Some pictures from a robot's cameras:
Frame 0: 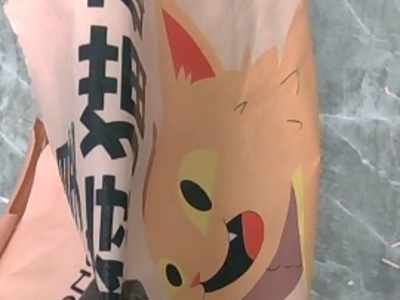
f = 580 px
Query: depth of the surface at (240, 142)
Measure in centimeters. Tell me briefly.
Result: Roughly 18.7 cm from the viewpoint.
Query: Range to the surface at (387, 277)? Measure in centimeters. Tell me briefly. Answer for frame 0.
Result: 27.0 cm, roughly.
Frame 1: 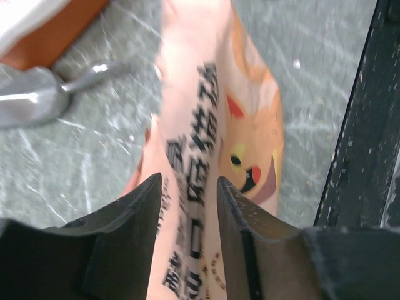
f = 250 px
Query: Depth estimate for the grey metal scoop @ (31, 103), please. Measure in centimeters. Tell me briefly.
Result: Roughly 38.1 cm.
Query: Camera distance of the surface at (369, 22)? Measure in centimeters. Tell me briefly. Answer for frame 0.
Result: Close to 30.8 cm.
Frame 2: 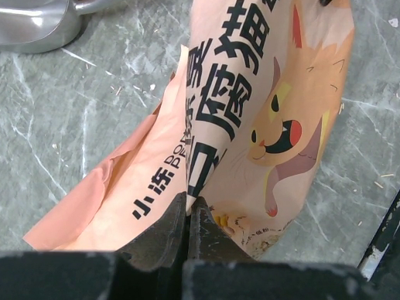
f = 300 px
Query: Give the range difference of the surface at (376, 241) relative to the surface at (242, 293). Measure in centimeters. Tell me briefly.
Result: About 21.8 cm further away.
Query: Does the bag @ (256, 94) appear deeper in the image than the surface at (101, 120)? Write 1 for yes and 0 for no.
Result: 0
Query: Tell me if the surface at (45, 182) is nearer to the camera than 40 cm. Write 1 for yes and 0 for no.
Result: 1
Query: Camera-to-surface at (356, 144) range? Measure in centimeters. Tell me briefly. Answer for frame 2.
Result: 27.1 cm, roughly.
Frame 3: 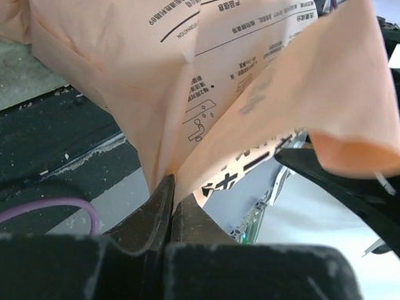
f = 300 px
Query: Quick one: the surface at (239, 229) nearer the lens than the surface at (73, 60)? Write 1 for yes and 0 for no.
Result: 0
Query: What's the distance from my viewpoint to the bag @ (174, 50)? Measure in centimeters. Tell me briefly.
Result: I'd say 14.3 cm.
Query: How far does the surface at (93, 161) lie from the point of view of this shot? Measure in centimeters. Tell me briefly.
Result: 26.8 cm.
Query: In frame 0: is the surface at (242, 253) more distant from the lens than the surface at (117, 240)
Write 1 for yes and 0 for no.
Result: 1
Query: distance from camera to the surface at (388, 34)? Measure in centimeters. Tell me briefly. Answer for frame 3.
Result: 40.3 cm from the camera.
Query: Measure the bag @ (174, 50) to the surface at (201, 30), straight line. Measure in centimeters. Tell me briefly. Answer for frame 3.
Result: Close to 2.2 cm.
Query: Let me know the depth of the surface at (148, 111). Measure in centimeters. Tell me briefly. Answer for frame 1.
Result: About 34.6 cm from the camera.
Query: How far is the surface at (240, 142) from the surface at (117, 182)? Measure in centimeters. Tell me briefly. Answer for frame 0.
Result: approx 7.3 cm
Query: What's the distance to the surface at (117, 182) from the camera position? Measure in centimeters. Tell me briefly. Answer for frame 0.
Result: 12.1 cm from the camera.
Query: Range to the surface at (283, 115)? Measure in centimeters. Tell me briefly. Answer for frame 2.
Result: That's 18.7 cm.
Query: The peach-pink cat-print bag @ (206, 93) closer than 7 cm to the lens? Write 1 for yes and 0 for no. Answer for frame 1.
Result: 0
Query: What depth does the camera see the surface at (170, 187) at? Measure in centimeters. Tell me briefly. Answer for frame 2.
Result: Looks like 17.3 cm.
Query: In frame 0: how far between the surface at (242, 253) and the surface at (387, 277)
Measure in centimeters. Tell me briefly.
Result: About 11.6 cm.
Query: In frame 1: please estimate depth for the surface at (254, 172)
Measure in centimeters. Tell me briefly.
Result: Around 21.4 cm.
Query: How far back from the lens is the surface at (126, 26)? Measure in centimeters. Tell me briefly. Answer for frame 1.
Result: The surface at (126, 26) sits about 38.3 cm away.
